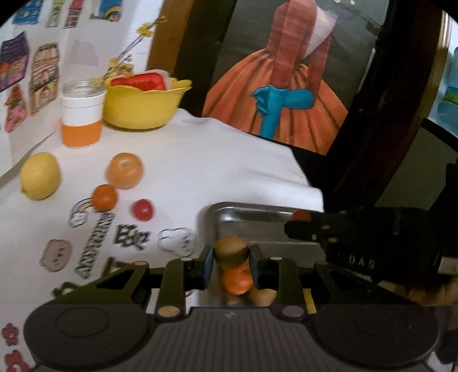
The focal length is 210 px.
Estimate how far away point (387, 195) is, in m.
0.659
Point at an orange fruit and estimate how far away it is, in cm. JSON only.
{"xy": [124, 171], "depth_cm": 23.3}
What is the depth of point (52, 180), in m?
0.183
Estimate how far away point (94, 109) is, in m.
0.266
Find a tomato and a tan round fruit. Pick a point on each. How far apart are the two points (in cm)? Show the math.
Tomato: at (142, 208), depth ≈ 21.5 cm
Tan round fruit: at (231, 251), depth ≈ 15.2 cm
Gap in the image plane ≈ 9.9 cm
Depth gap = 21.5 − 15.2 = 6.3 cm
Total distance = √(gap in the image plane² + depth gap²) = √(9.9² + 6.3²) = 11.7 cm
